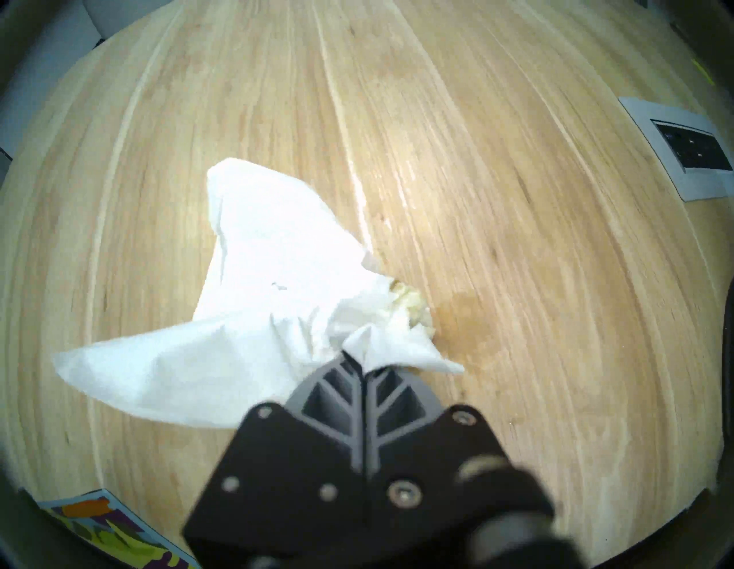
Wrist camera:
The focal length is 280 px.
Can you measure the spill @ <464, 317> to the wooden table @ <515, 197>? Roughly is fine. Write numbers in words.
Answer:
nine centimetres
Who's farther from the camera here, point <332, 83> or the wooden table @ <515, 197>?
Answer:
point <332, 83>
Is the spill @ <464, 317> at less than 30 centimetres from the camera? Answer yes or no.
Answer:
yes
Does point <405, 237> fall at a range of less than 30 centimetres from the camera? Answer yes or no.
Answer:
yes
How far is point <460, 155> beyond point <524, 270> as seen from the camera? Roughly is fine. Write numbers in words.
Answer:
three centimetres
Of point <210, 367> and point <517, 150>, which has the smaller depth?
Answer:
point <210, 367>
